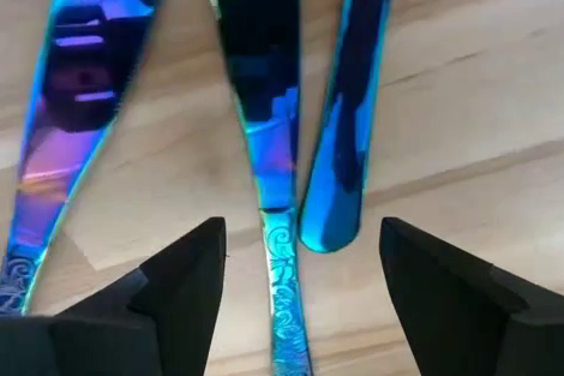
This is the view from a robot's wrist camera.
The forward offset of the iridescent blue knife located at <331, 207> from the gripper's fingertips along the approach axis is 0.6 inches.
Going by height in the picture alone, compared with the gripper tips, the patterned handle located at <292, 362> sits lower.
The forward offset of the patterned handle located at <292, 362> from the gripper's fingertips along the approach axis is 1.2 inches.
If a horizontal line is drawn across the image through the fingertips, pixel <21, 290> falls below it.
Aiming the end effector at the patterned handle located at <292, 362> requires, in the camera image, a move down.
